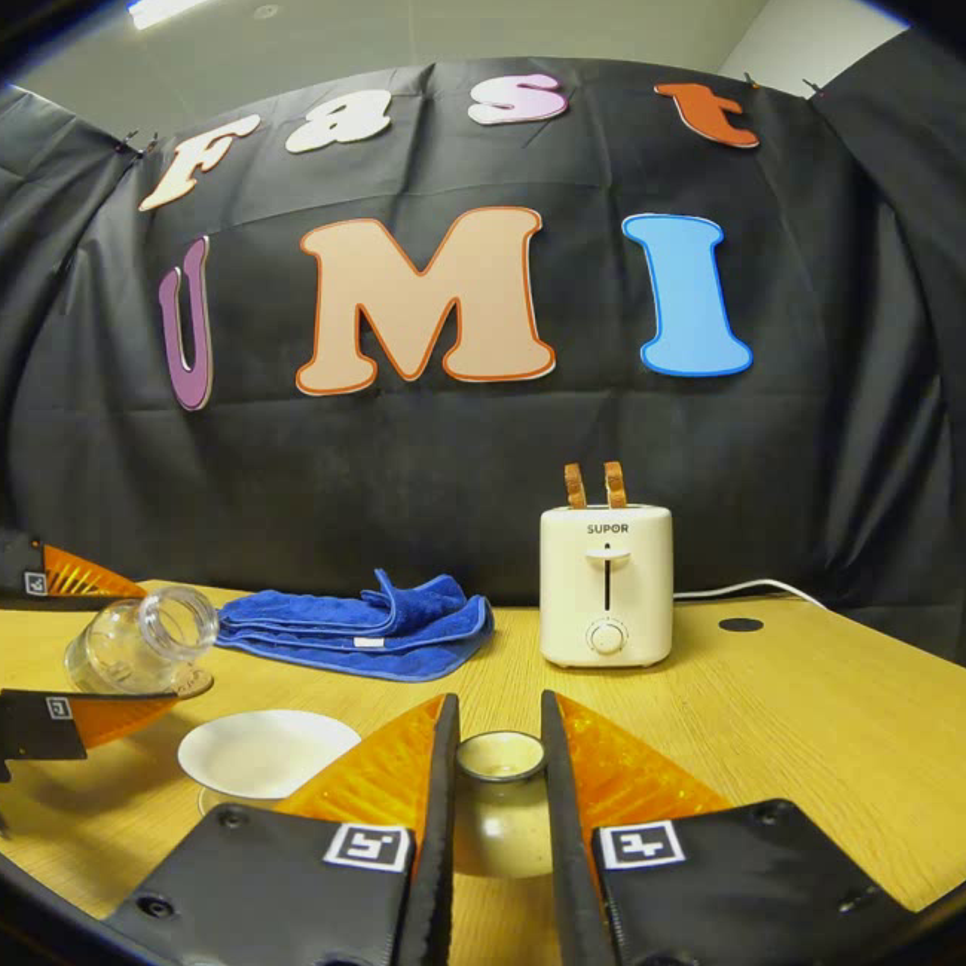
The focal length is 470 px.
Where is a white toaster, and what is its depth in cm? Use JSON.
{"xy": [605, 546], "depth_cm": 41.4}
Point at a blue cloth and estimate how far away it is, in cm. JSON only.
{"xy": [402, 635], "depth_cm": 50.8}
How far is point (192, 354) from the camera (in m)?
0.685
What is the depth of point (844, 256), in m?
0.555
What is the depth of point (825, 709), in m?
0.265
